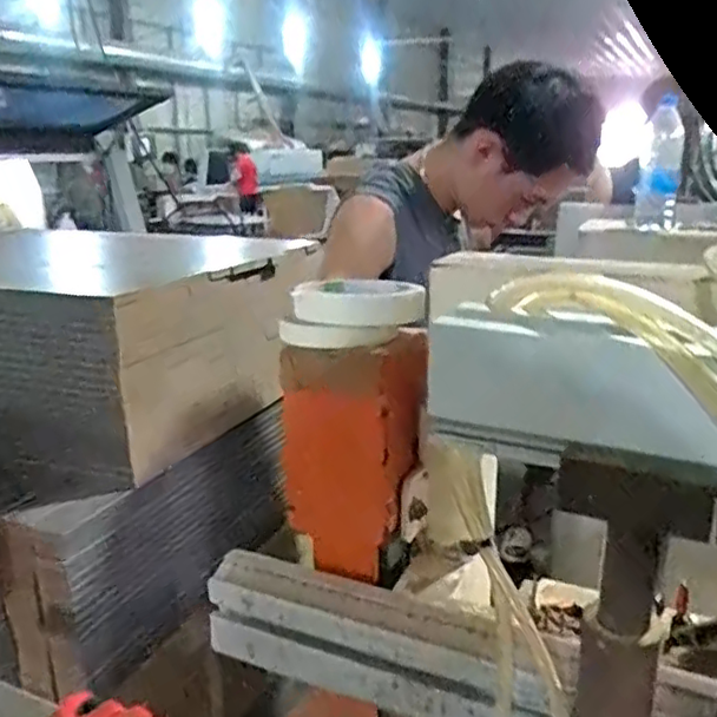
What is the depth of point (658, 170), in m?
1.147
